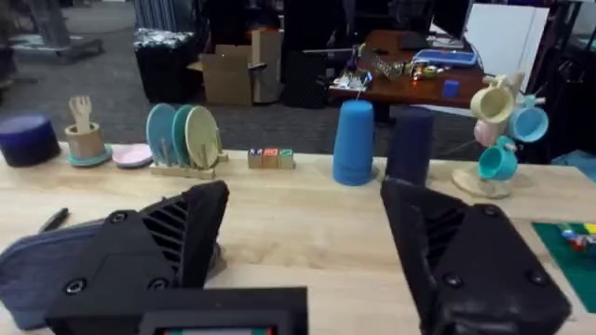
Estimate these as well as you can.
Could you tell me the width of the blue cylinder located at x=352, y=150, in mm? About 65 millimeters
Determine the length of the blue cylinder located at x=352, y=150. Measure in mm. About 152 millimeters
